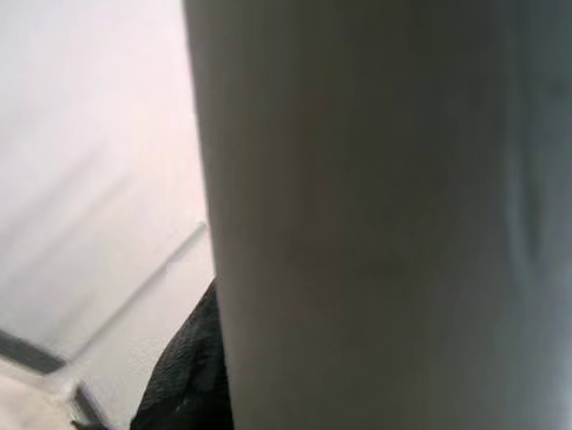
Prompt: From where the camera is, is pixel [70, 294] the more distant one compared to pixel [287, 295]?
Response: Yes.

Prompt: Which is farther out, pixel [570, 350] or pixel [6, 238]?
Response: pixel [6, 238]

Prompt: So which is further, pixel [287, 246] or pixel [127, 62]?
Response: pixel [127, 62]

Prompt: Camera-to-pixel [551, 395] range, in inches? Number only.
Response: 2.4

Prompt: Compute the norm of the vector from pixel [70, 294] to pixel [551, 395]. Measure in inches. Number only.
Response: 36.7

